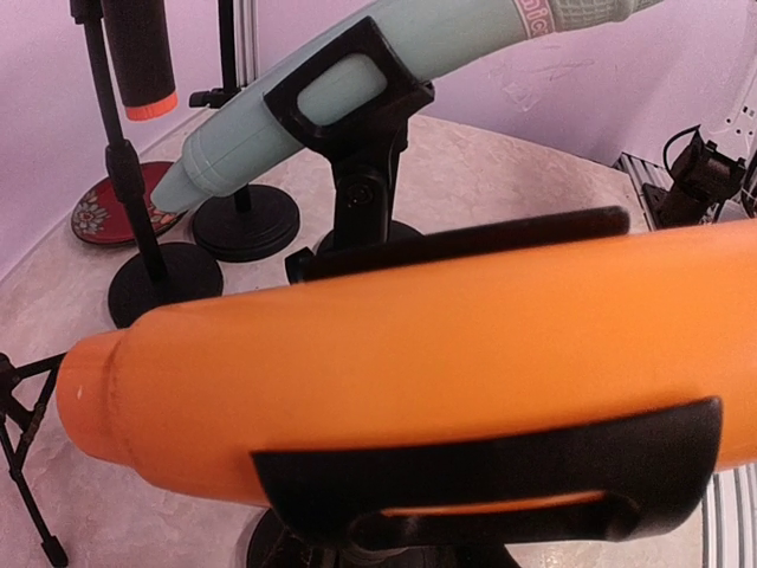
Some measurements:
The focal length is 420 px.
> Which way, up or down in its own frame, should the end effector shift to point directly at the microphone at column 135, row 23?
In the gripper frame, the vertical direction toward the microphone at column 135, row 23 is up.
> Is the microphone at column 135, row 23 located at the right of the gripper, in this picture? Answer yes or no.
no
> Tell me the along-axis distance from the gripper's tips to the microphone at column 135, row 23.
The axial distance from the jaws to the microphone at column 135, row 23 is 14.2 cm.
